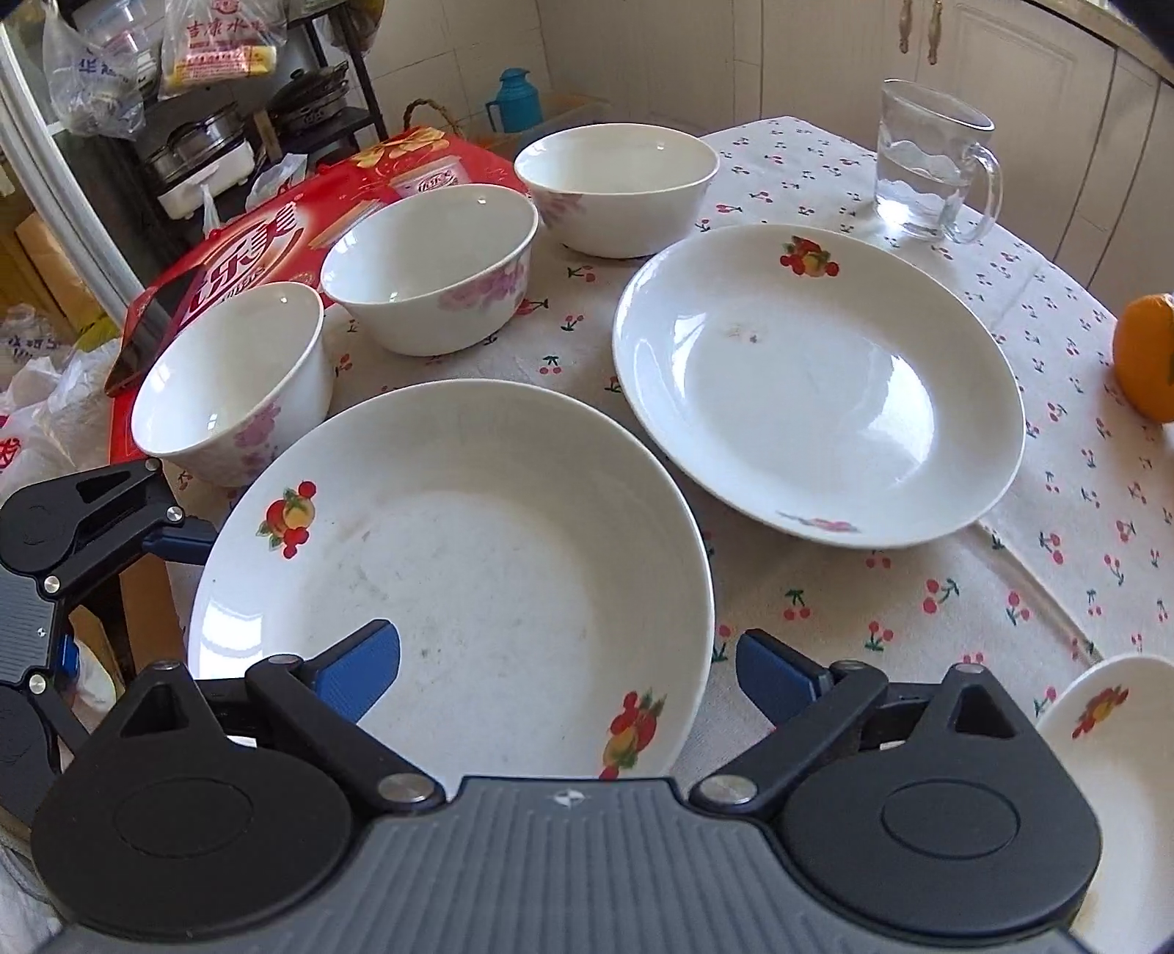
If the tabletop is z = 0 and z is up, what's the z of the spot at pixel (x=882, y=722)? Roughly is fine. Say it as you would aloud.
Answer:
nine centimetres
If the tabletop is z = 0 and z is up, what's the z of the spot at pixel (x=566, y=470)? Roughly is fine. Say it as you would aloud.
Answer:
two centimetres
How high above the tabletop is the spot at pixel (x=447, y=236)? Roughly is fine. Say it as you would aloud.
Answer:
three centimetres
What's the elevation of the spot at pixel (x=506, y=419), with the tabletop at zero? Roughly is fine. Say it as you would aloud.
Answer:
three centimetres
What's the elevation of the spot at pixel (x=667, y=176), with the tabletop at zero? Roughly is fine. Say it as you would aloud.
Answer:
three centimetres
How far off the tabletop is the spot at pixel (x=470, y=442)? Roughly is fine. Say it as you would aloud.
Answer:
two centimetres
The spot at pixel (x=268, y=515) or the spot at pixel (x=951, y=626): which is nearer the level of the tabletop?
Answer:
the spot at pixel (x=951, y=626)
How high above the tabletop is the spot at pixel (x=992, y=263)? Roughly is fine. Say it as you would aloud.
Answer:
zero centimetres
